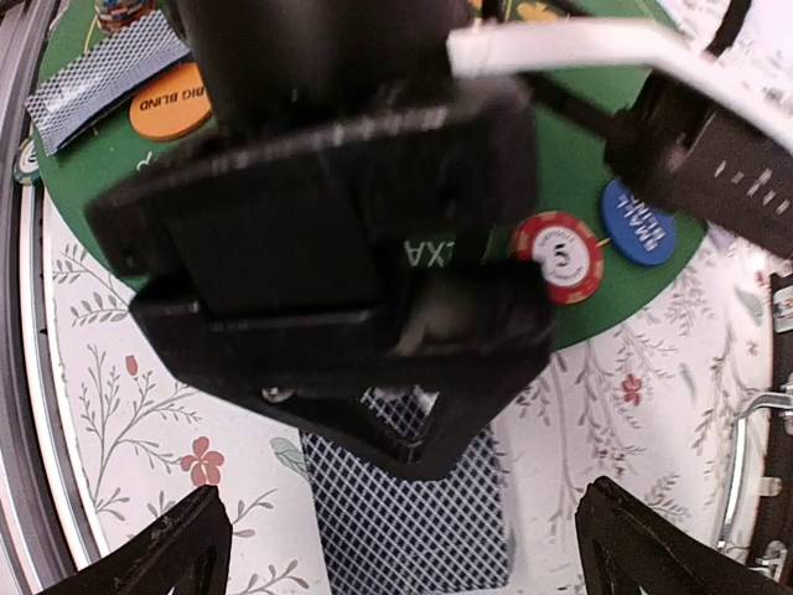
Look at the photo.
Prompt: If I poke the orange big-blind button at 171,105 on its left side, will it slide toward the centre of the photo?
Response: yes

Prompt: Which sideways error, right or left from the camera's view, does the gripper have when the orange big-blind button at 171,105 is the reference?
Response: right

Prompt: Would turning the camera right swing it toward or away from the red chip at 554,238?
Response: toward

